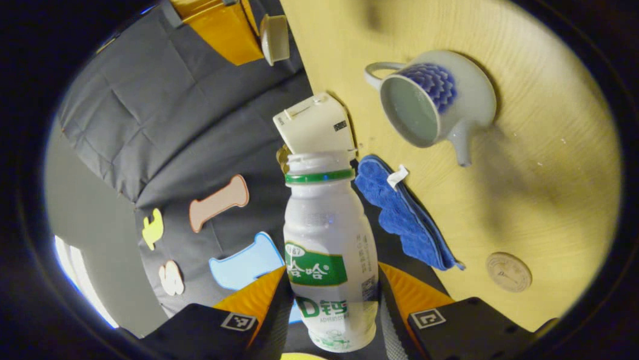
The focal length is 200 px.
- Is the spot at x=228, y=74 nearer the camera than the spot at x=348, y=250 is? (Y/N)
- N.
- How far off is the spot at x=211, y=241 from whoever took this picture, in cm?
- Approx. 63.4 cm.
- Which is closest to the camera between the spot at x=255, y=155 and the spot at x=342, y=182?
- The spot at x=342, y=182.
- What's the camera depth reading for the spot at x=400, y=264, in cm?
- Approx. 50.0 cm.
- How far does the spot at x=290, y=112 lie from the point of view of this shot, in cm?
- Approx. 45.4 cm.
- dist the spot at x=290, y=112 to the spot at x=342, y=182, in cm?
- Approx. 41.1 cm.
